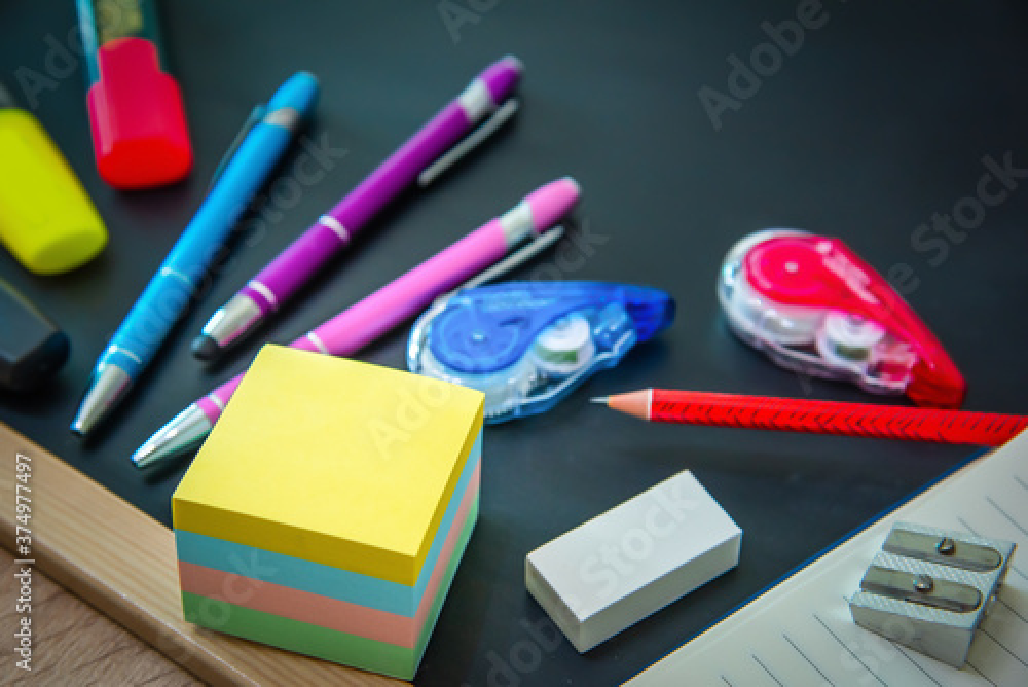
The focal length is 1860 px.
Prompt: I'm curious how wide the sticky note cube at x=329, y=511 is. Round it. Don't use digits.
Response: Six centimetres

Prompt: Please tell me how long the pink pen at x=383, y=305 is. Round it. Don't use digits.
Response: Thirteen centimetres

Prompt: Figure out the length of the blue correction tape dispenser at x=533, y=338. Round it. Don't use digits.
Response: Seven centimetres

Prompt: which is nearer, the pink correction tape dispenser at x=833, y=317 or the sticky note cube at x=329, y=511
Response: The sticky note cube

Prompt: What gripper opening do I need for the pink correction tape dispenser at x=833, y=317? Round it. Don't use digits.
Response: Three centimetres

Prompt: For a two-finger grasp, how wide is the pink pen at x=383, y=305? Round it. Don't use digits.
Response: One centimetre

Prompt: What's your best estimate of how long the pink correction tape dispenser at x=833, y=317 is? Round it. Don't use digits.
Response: Seven centimetres

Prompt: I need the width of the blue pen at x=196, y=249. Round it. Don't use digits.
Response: One centimetre

